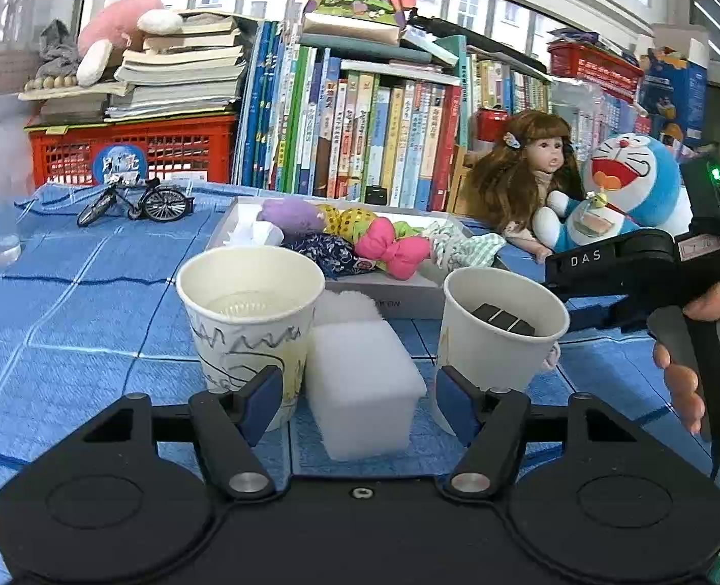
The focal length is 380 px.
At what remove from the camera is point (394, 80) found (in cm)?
56.4

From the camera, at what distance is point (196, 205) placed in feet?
1.70

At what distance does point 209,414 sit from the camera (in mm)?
85

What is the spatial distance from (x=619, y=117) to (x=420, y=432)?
2.653 feet

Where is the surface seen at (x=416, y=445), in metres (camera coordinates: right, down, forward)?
(0.034, 0.092, 0.214)

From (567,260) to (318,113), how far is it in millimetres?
474

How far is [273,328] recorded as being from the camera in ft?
0.54

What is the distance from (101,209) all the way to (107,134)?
145mm

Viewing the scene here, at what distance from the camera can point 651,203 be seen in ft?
1.28

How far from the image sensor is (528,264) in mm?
506

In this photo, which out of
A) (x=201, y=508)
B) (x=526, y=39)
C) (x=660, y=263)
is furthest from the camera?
(x=526, y=39)

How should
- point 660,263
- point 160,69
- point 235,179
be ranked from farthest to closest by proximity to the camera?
point 235,179, point 160,69, point 660,263

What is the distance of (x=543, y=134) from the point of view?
508 millimetres

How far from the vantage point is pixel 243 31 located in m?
0.47

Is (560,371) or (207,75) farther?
(207,75)

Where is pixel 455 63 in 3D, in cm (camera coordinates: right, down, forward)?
(16.3, -39.1, 55.0)

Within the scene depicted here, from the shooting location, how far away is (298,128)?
56.2 centimetres

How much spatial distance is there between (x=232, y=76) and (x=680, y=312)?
57.3cm

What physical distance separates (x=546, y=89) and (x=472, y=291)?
2.088ft

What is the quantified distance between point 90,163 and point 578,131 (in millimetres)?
885

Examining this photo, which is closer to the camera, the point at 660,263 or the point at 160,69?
the point at 660,263

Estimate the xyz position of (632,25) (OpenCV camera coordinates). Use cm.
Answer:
(71.7, -69.3, 60.5)

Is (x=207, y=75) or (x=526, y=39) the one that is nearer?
(x=207, y=75)
